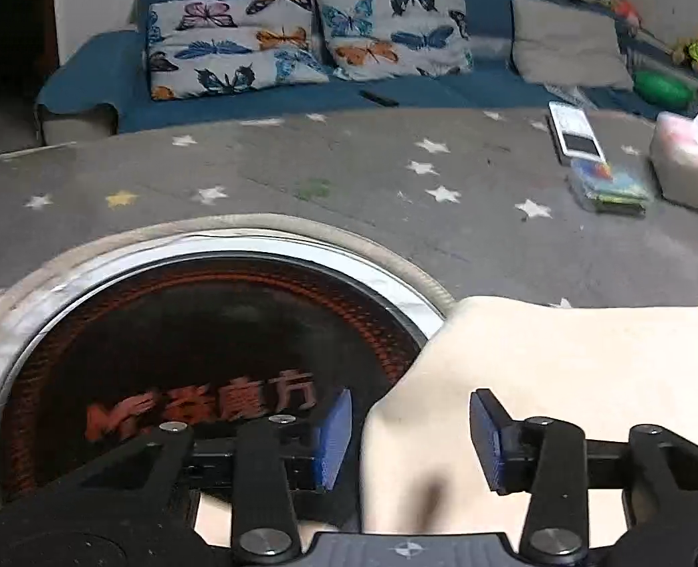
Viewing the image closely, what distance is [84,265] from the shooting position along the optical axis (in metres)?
0.297

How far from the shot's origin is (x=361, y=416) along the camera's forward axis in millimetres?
222

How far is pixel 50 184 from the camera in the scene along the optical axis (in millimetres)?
377

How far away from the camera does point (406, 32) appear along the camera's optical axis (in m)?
1.724

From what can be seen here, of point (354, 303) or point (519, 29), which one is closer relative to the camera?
point (354, 303)

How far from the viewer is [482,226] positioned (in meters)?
0.342

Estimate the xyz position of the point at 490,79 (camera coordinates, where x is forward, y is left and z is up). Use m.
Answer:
(1.793, -0.543, 0.809)

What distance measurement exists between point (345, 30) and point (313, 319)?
170.5 cm

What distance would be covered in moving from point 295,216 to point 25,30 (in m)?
3.436

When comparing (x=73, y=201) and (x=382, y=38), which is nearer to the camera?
(x=73, y=201)

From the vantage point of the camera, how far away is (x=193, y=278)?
29.2cm

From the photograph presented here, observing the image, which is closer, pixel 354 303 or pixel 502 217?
pixel 354 303

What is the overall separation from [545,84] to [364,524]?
206.5 cm

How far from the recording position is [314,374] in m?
0.241

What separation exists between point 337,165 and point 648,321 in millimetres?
268

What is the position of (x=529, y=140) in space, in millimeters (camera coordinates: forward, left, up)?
(475, -184, 149)

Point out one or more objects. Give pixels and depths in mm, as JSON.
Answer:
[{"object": "cream garment", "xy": [622, 376], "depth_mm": 226}, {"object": "grey star-patterned table", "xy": [341, 182], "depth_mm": 385}, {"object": "round black cooktop", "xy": [195, 342], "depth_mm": 254}]

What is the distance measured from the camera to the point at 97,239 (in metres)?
0.318
